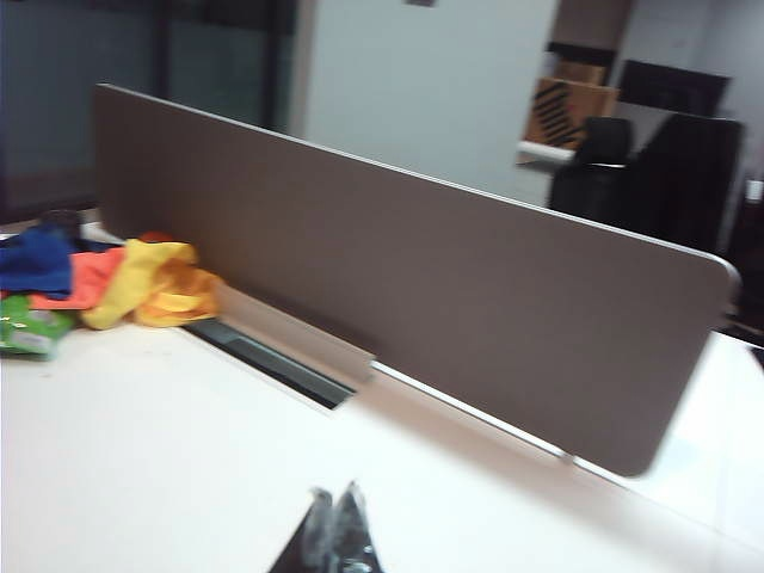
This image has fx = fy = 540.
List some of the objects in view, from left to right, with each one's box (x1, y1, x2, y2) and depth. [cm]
- green plastic package: [0, 295, 75, 355], 80.2 cm
- blue cloth: [0, 224, 75, 300], 88.1 cm
- red cloth: [30, 247, 124, 309], 94.7 cm
- blue cloth: [72, 239, 122, 253], 104.2 cm
- yellow cloth: [81, 240, 218, 329], 98.0 cm
- brown desk divider: [94, 86, 737, 475], 70.0 cm
- cardboard box: [524, 78, 620, 149], 359.5 cm
- black office chair: [549, 117, 633, 224], 189.9 cm
- black office chair: [612, 115, 743, 252], 240.8 cm
- black monitor: [618, 60, 729, 117], 373.6 cm

